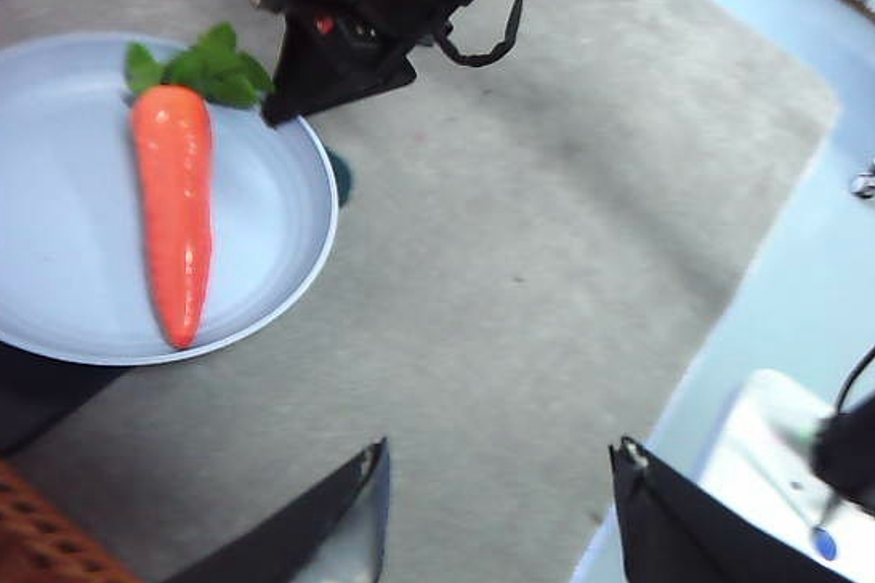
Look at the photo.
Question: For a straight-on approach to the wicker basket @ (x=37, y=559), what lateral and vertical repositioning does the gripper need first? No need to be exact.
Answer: To face the wicker basket head-on, the hand should translate 16 cm left and 10 cm down.

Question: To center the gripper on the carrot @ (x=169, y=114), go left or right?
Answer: Relative to the end effector, the carrot @ (x=169, y=114) falls on the left.

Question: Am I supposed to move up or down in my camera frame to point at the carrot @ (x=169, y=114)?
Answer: As shown by the wrist cam, the gripper reaches the carrot @ (x=169, y=114) in aim by moving up.

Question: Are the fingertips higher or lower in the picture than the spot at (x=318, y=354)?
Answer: The fingertips are lower in the picture.

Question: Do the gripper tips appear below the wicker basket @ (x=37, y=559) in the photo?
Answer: No.

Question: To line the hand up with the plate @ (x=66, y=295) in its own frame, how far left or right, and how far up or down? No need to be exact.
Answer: To line the gripper up with the plate @ (x=66, y=295) in its own frame, it should move 22 cm left and 5 cm down.

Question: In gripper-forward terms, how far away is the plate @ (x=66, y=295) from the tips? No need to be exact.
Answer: The along-axis distance from the fingertips to the plate works out to 23 cm.

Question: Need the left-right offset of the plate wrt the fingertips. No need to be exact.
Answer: Measured sideways from the fingers, the position of the plate is 22 cm left.

